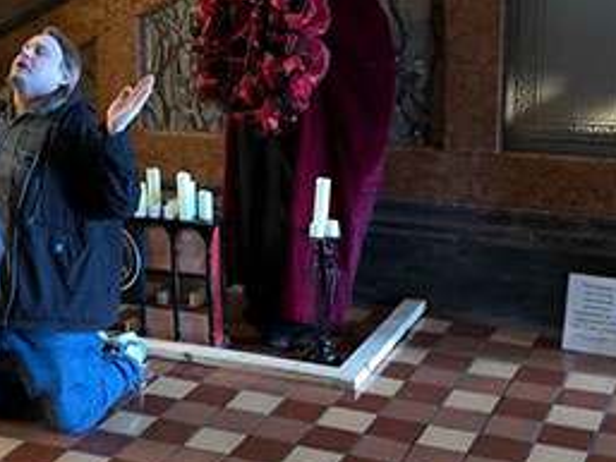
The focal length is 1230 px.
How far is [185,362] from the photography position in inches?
165

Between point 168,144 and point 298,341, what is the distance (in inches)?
46.0

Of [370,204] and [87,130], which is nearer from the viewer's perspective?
[87,130]

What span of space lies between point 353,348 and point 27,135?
4.77 feet

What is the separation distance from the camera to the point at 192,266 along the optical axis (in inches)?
168

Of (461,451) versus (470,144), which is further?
(470,144)

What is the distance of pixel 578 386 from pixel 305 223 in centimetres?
100

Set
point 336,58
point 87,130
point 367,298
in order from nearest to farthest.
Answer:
1. point 87,130
2. point 336,58
3. point 367,298

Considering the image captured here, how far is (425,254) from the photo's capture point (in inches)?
188

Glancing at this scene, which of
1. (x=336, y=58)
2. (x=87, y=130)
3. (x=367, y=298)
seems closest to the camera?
(x=87, y=130)

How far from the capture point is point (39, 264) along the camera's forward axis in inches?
137

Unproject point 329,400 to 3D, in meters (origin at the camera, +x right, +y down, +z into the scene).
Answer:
(0.06, 0.53, 3.90)

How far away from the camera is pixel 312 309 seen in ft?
13.8

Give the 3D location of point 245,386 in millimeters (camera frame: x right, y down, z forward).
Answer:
(-203, 498, 3986)

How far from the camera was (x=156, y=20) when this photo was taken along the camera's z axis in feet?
16.2

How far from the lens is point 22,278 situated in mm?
3486

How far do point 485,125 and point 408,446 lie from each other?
1460mm

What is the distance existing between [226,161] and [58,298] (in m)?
1.03

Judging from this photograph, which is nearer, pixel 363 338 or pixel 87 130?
pixel 87 130

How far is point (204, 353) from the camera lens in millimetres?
4188

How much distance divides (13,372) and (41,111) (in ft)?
2.61

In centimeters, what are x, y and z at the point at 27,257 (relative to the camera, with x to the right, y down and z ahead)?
(-80, 8, 348)

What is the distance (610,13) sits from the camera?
14.5ft
